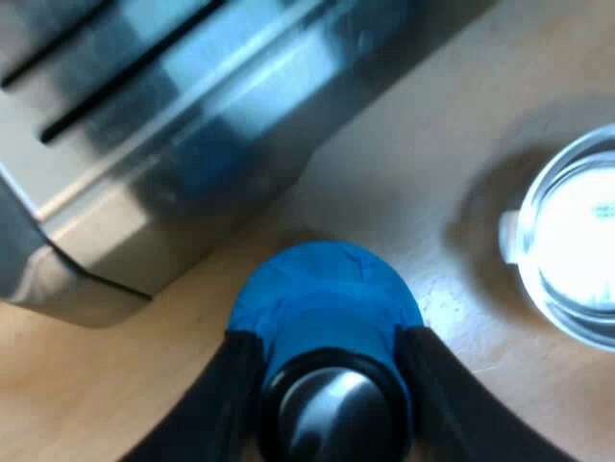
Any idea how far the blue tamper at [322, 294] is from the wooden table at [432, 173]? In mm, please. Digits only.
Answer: 78
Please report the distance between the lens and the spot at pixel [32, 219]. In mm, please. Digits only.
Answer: 128
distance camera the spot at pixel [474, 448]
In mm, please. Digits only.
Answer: 76
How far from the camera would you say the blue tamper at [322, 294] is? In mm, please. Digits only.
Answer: 123
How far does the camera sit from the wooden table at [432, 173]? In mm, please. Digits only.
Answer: 184
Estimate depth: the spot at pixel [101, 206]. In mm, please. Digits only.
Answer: 129
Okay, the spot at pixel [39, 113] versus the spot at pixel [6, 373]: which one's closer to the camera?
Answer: spot at pixel [39, 113]
